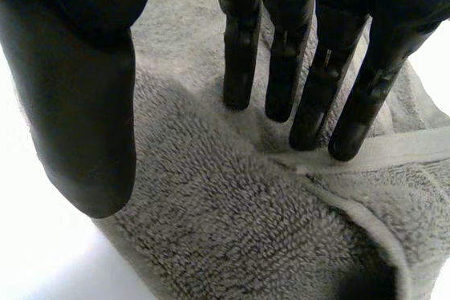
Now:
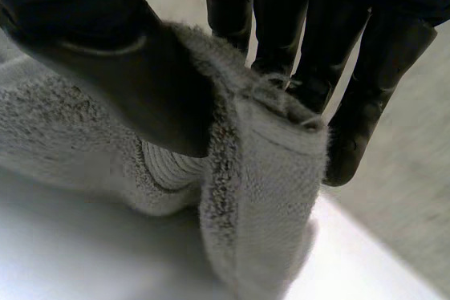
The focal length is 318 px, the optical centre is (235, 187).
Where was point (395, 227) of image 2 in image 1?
out of view
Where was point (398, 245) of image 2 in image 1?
out of view
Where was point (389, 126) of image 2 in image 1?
out of view
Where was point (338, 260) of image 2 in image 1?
out of view
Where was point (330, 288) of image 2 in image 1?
out of view
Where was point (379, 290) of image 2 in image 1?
out of view
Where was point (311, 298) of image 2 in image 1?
out of view
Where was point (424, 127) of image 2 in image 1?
out of view
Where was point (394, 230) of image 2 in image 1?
out of view
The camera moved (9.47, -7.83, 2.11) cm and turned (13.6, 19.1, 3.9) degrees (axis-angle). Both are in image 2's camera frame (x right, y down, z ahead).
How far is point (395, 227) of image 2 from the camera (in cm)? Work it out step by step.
In image 1: out of view, so can't triangulate
Depth by eye ≈ 63.2 cm
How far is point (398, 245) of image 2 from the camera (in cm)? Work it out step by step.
In image 1: out of view, so can't triangulate
Depth by eye ≈ 63.5 cm
